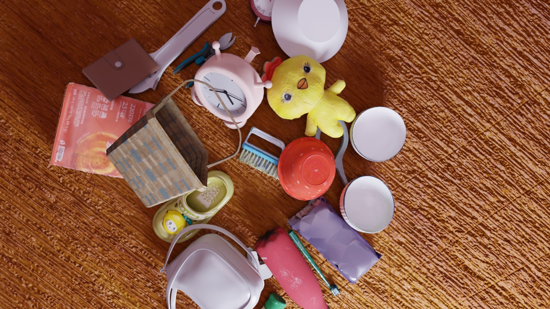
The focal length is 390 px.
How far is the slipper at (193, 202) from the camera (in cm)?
80.3
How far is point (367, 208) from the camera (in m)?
0.796
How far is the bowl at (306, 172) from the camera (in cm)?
78.8
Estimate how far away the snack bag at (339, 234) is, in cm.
83.7
